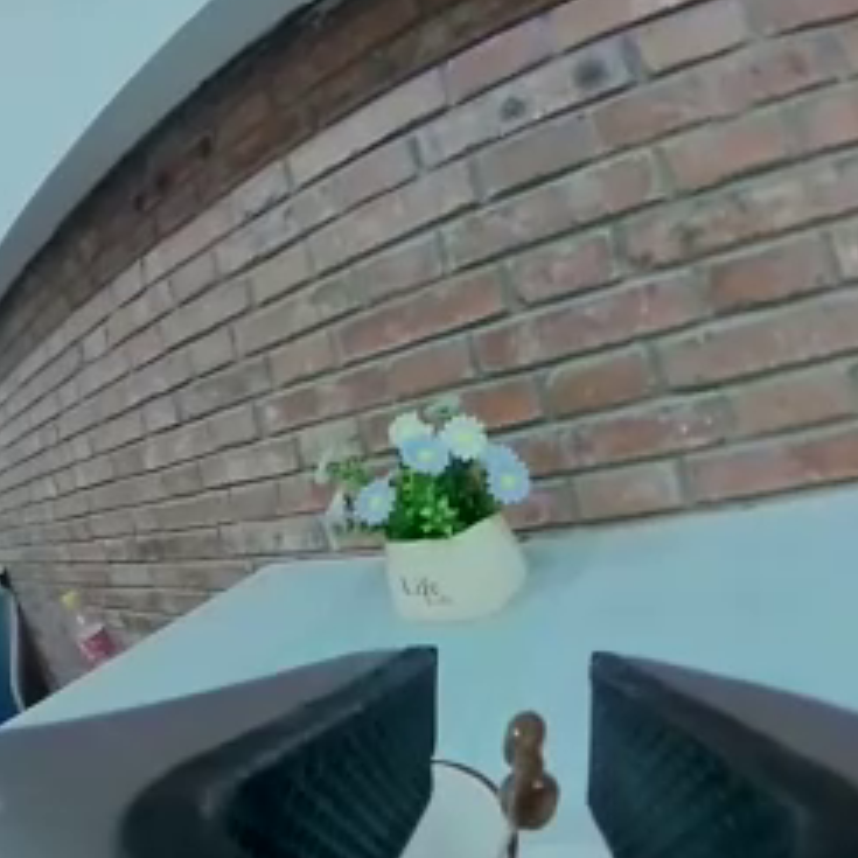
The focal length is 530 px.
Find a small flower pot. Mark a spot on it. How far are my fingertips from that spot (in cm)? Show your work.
Where the fingertips would meet: at (470, 652), depth ≈ 10.7 cm
Small flower pot: at (474, 572), depth ≈ 42.1 cm
Ahead = object depth - fingertip depth = 42.1 - 10.7 = 31.4 cm
Right of the fingertips ≈ -1.6 cm
Down from the fingertips ≈ 8.5 cm
Straight-line distance = √(ahead² + right² + down²) = √(31.4² + (-1.6)² + 8.5²) = 32.6 cm
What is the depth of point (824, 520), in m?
0.40
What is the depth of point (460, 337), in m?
0.56
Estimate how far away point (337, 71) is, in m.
0.55
